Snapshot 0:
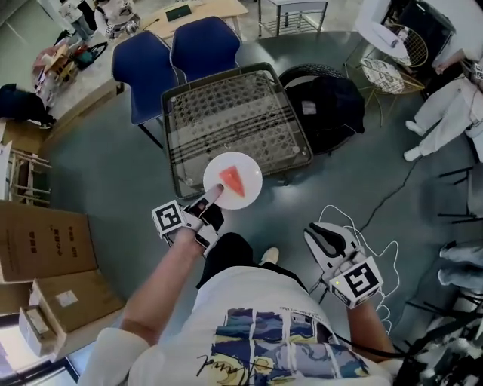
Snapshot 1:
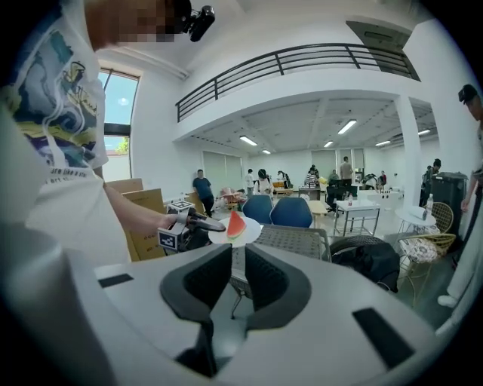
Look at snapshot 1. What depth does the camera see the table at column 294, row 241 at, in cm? Approx. 65 cm
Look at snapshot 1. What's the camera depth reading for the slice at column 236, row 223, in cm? Approx. 29 cm
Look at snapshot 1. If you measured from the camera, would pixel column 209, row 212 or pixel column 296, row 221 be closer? Pixel column 296, row 221
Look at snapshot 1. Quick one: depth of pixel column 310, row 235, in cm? Approx. 67 cm
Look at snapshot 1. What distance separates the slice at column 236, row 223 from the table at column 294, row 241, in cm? Approx. 56 cm
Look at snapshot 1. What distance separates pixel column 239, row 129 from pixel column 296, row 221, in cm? Approx. 302 cm
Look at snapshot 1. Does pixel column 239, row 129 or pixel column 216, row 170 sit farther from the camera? Pixel column 216, row 170
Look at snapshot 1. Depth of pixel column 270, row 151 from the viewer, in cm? Approx. 549 cm
